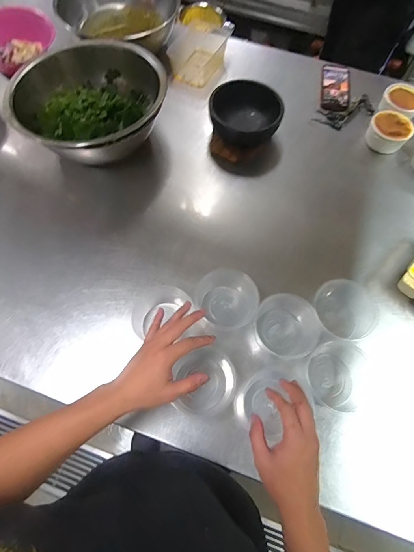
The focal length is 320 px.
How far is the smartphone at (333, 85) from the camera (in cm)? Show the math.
Edges: (336, 65), (334, 111)
Real size across the view ≈ 12.9 cm
Size in pixels = √((336 - 334)² + (111 - 65)²) = 46 px
Depth = focal length · real size / size in pixels = 320 · 12.9 / 46 = 89.7 cm
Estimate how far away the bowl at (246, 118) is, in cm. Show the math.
Edges: (209, 113), (284, 113)
Real size across the view ≈ 18.5 cm
Size in pixels = 284 - 209 = 75 px
Depth = focal length · real size / size in pixels = 320 · 18.5 / 75 = 78.9 cm
